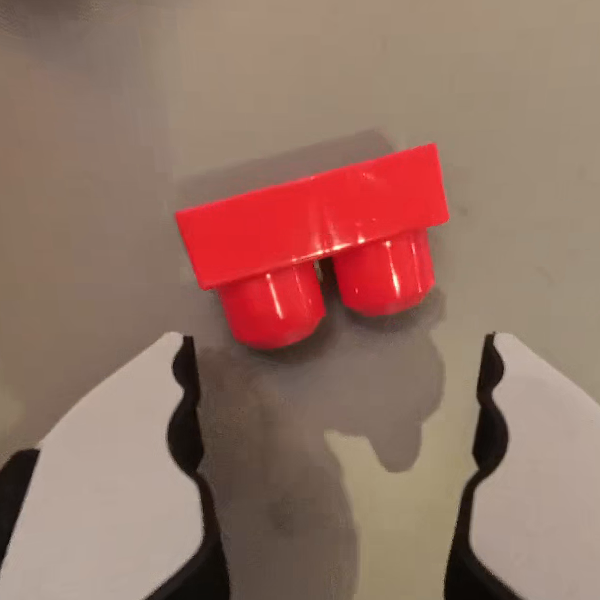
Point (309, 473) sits 16 centimetres from the camera.
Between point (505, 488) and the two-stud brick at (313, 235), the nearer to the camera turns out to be point (505, 488).
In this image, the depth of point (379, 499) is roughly 17 centimetres.
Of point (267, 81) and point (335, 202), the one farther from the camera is point (267, 81).
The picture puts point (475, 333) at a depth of 17 centimetres.
